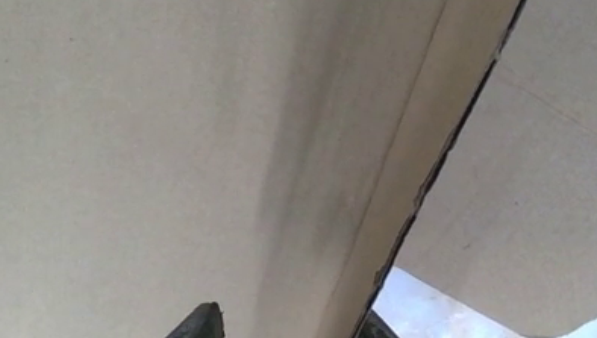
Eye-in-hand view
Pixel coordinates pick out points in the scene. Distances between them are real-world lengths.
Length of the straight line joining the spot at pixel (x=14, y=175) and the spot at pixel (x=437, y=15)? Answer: 11.7 cm
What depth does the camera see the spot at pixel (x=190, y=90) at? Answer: 15.9 cm
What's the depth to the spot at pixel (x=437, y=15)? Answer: 14.4 cm
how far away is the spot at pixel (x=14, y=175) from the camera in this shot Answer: 17.7 cm
